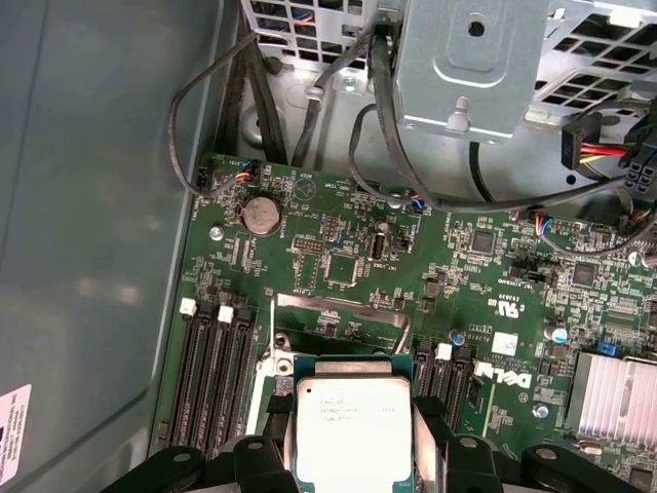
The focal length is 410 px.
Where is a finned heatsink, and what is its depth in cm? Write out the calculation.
Pixel: (614, 390)
Endpoints: (610, 439), (624, 360)
Span in pixels = √((624 − 610)² + (439 − 360)²) = 80 px
True span ≈ 4.2 cm
Distance from the camera = focal length × true span ÷ span in pixels = 410 × 4.2 ÷ 80 = 21.5 cm
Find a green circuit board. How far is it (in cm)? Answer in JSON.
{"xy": [475, 277], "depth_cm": 22.4}
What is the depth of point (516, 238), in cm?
22.3
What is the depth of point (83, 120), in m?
0.128
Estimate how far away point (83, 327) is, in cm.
15.0
